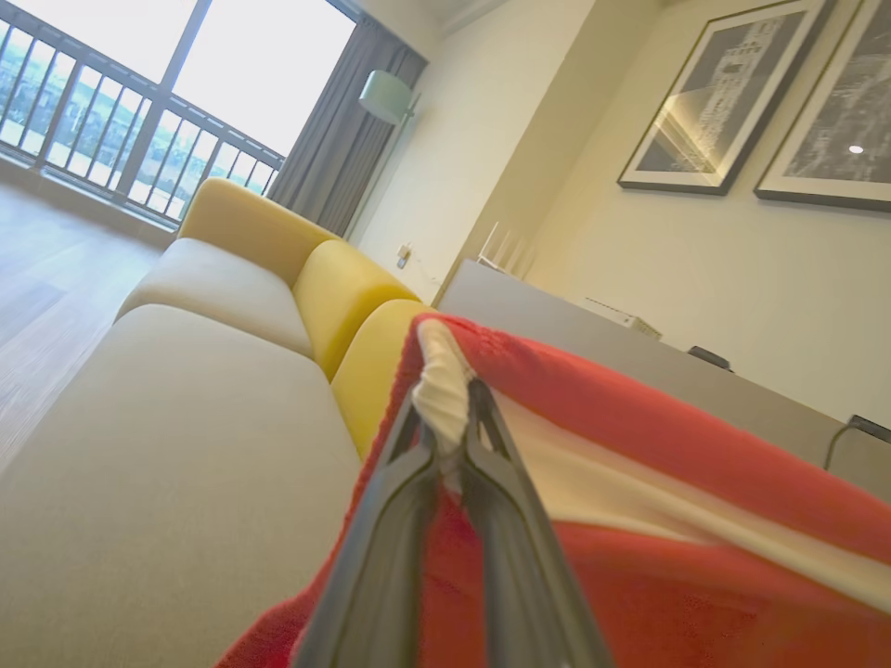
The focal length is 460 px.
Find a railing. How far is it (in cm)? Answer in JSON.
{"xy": [39, 96], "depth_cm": 232.5}
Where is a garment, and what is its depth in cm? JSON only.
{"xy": [748, 564], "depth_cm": 11.8}
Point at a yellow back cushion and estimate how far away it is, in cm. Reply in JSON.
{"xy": [365, 377], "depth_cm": 121.2}
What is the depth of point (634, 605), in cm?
11.9
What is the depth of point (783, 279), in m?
1.02
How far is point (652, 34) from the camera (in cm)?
173.5
